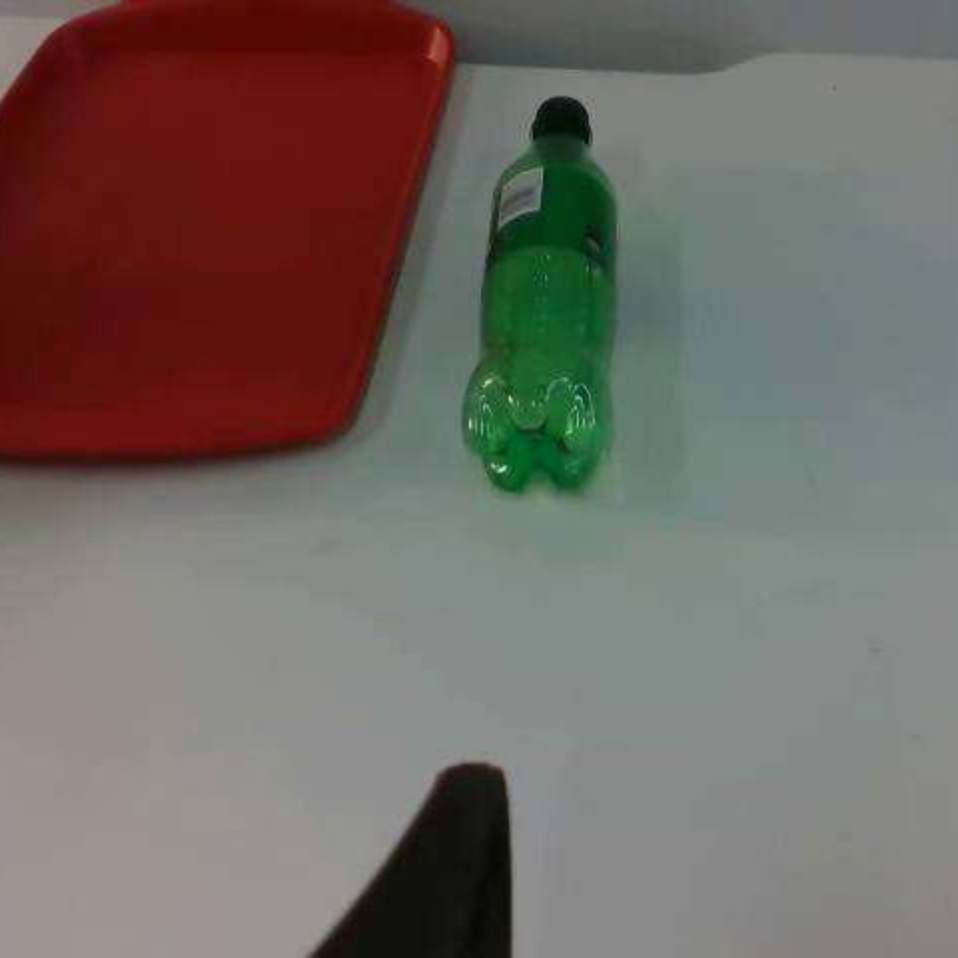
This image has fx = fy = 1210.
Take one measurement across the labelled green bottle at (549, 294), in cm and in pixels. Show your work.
Actual size ~ 5.7 cm
Endpoints: (484, 293), (614, 296)
Size in pixels = sqrt((614 - 484)**2 + (296 - 293)**2) = 130 px
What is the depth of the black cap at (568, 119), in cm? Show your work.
Actual size ~ 2.7 cm
Endpoints: (535, 116), (588, 122)
Size in pixels = sqrt((588 - 535)**2 + (122 - 116)**2) = 53 px
Depth = focal length * actual size / size in pixels = 1210 * 2.7 / 53 = 61.6 cm
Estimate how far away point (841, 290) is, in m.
0.58
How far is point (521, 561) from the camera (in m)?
0.49
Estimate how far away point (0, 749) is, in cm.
44.7
